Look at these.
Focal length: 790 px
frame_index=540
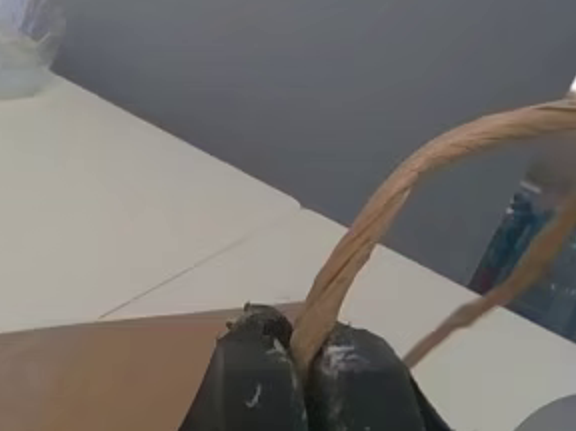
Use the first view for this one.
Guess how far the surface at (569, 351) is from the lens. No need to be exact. ~58 centimetres
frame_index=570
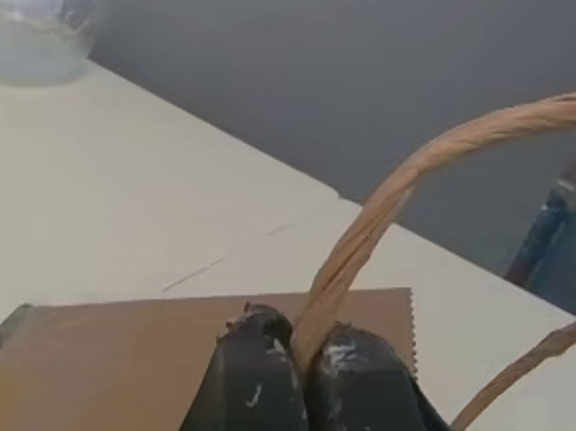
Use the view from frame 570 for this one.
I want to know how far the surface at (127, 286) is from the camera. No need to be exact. ~43 centimetres
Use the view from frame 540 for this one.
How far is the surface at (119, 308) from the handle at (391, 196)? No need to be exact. ~36 centimetres
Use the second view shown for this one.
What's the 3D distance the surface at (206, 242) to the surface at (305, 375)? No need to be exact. ~44 centimetres
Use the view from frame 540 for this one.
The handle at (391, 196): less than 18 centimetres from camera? yes
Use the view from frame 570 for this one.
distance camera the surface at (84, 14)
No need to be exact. ~76 centimetres
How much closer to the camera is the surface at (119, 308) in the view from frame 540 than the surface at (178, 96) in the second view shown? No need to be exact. 38 centimetres
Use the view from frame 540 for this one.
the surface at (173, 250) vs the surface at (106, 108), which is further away the surface at (106, 108)
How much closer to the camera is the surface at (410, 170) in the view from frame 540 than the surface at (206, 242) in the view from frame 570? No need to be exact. 42 centimetres
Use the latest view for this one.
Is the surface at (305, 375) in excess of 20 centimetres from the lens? no
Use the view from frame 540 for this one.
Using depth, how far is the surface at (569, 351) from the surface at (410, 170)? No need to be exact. ~53 centimetres
